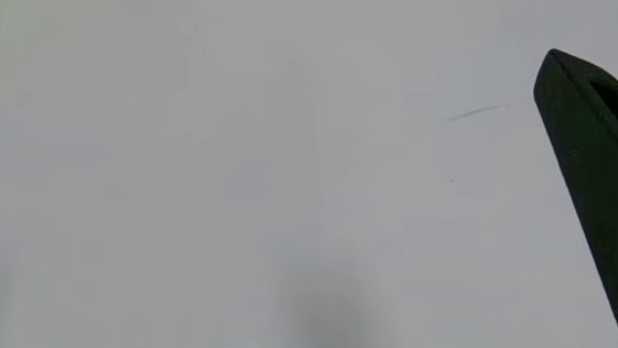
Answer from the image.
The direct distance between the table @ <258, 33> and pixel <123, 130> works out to 76 millimetres.
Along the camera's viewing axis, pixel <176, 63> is 272 millimetres out.
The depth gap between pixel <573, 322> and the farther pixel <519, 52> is 80 millimetres.
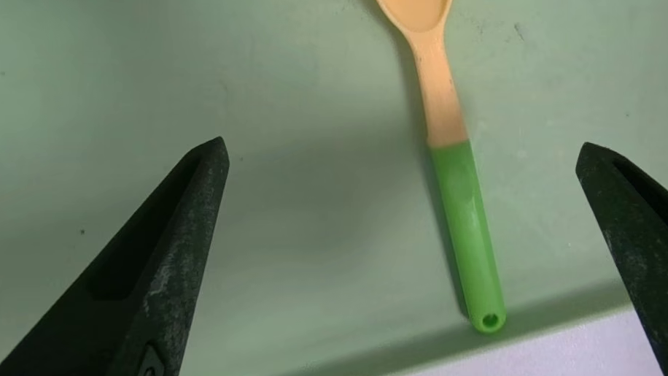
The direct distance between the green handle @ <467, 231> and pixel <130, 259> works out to 119 millimetres.
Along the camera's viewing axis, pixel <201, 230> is 105 millimetres out.
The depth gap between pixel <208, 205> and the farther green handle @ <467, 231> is 60 millimetres.
